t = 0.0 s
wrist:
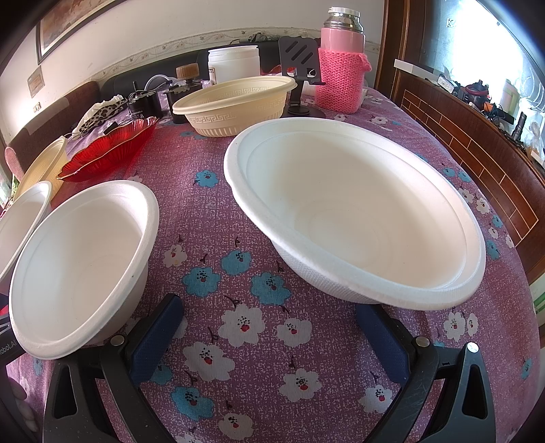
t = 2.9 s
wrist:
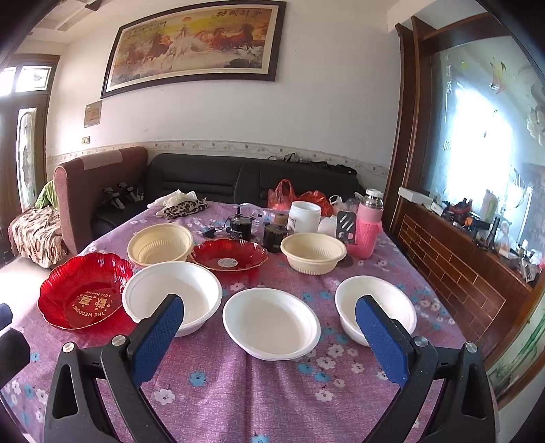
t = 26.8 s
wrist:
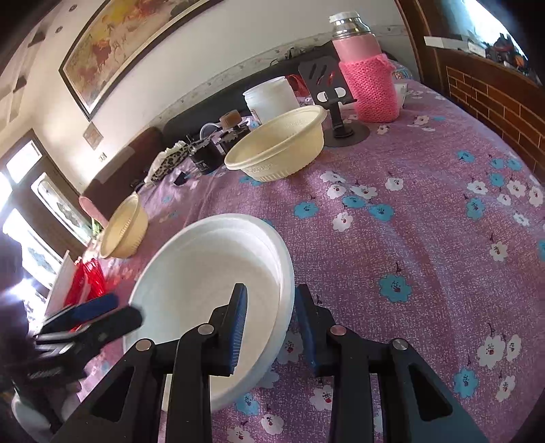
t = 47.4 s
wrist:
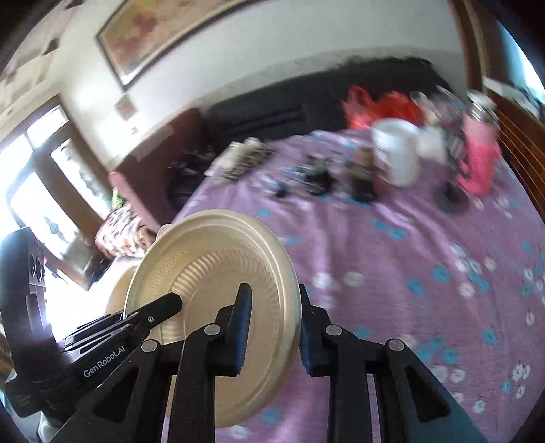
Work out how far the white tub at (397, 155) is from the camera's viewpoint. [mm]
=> 291 millimetres
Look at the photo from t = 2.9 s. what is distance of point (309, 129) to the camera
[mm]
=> 1609 millimetres
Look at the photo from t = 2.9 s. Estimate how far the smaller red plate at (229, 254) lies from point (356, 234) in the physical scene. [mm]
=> 324 millimetres
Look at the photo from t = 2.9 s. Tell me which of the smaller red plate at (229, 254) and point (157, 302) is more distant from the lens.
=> The smaller red plate at (229, 254)
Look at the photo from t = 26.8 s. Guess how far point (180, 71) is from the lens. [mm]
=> 1197 millimetres
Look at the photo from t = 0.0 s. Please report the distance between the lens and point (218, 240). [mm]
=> 135 millimetres
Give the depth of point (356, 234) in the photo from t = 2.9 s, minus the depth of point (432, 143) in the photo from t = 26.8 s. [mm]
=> 330 millimetres
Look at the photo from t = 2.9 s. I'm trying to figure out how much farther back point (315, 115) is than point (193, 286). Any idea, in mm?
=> 1230 millimetres
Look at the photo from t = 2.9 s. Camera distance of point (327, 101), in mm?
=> 1491 millimetres
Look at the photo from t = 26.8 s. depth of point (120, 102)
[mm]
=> 1354 millimetres
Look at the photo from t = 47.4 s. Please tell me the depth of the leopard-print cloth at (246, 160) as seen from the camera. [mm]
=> 567 millimetres
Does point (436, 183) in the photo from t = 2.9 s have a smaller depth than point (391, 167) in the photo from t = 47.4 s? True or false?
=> False
